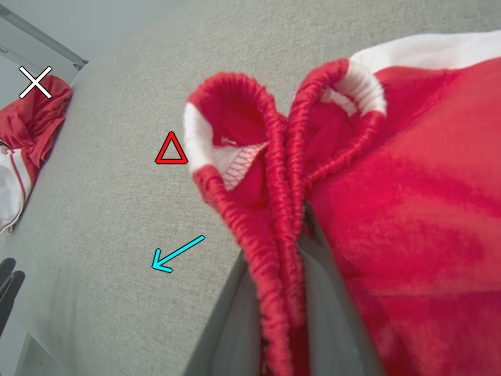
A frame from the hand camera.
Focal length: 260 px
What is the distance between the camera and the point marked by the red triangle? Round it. 23 cm.
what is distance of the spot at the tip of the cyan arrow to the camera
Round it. 21 cm.
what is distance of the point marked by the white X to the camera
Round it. 44 cm.
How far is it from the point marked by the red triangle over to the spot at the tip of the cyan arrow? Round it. 10 cm.
